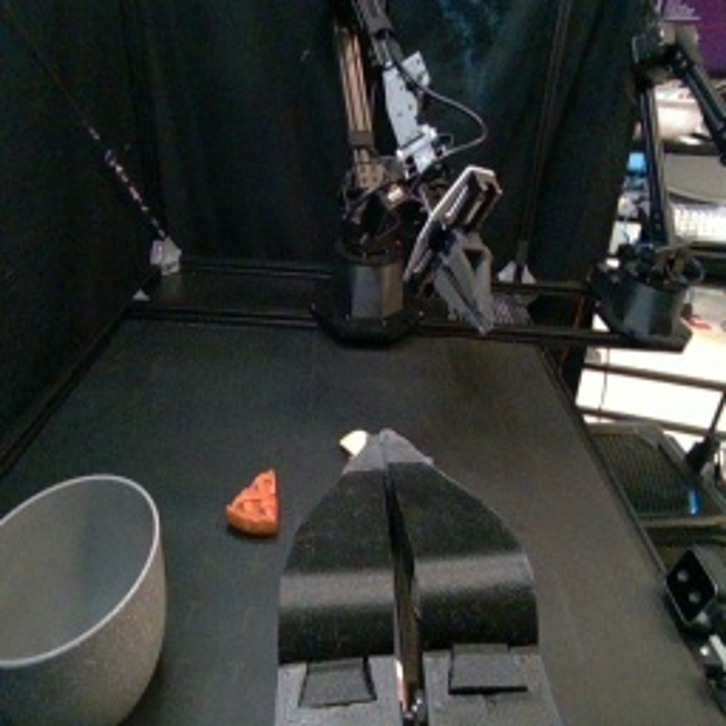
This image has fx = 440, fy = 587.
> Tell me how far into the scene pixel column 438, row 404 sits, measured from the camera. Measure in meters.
About 0.576 m.
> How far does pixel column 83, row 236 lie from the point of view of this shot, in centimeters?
Estimated at 63.2 cm.
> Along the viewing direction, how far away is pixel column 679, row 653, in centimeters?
Around 34.6 cm.
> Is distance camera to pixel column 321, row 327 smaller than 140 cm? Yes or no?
yes
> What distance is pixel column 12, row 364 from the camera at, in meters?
I'd say 0.501 m.
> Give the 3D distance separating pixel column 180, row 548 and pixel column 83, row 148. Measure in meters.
Approximately 0.481 m.
